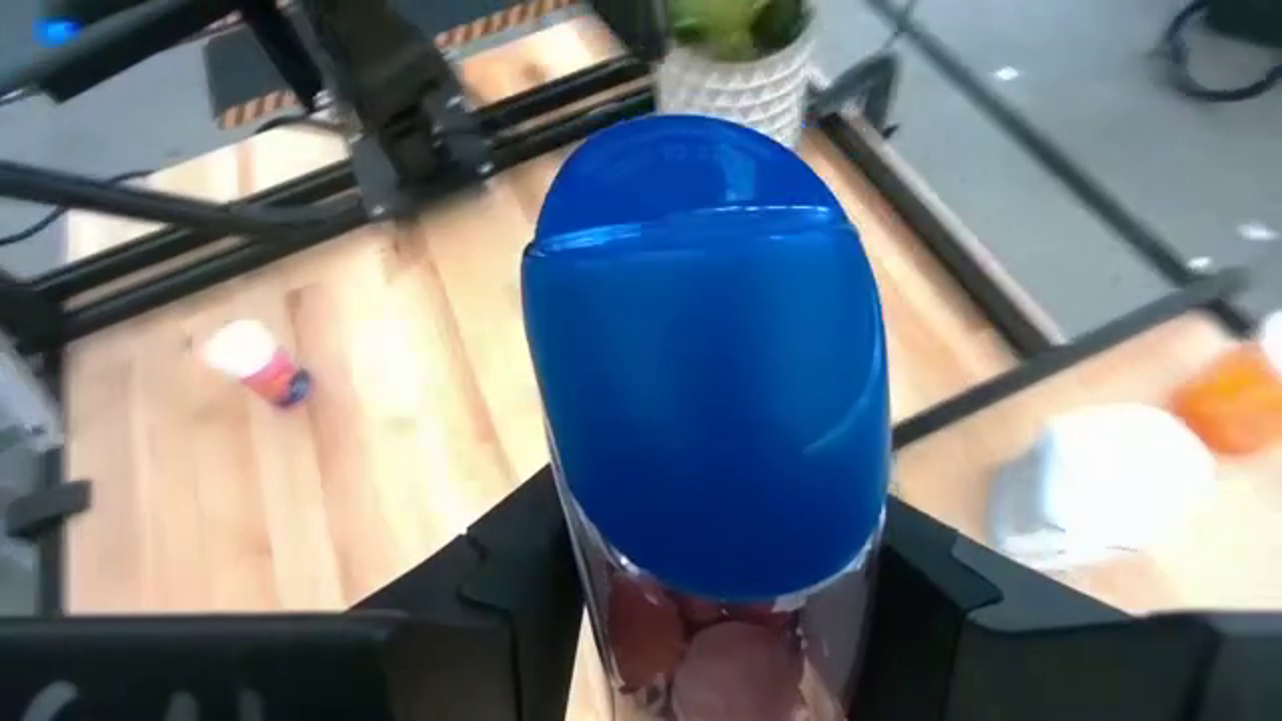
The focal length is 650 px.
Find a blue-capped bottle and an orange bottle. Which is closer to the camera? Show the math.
Blue-capped bottle: at (702, 291), depth ≈ 6.9 cm
Orange bottle: at (1226, 401), depth ≈ 29.0 cm
Compare the depths: 6.9 < 29.0
Closer to the camera: blue-capped bottle
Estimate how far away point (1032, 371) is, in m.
0.30
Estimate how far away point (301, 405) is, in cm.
53.4
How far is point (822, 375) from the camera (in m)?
0.07
